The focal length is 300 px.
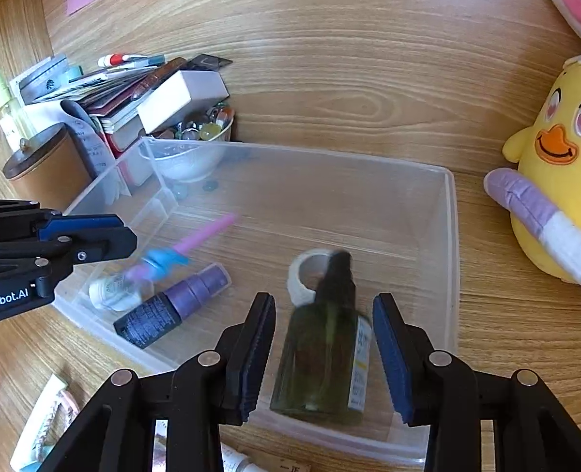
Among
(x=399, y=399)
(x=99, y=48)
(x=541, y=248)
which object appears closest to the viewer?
(x=399, y=399)

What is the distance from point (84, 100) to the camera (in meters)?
0.221

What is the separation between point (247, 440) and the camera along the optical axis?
139 millimetres

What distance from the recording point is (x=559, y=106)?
12.7 centimetres

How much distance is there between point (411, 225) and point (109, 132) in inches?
11.81

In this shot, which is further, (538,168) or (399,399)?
(538,168)

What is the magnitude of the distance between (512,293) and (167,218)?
30.7 cm

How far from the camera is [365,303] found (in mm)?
191

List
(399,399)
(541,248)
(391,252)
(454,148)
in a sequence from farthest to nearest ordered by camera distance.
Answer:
(454,148) > (391,252) > (541,248) > (399,399)

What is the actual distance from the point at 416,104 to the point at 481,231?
134 mm

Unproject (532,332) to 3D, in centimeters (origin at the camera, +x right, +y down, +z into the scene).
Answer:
(16.5, 7.0, 14.8)

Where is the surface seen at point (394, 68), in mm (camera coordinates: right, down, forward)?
(92, -155, 231)

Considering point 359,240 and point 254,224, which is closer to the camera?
point 359,240

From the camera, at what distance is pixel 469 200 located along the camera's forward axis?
0.246 m

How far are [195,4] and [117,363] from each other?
340mm

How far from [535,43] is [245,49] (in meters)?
0.283

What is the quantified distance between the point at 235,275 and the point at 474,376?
0.183 meters

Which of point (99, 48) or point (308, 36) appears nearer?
point (308, 36)

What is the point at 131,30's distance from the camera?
27.2 centimetres

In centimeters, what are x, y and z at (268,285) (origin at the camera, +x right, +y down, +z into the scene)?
(-1.6, 3.5, 21.1)

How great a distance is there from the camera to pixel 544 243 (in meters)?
0.125

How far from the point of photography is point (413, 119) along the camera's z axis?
0.260 meters

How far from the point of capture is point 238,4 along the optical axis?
22.7 centimetres
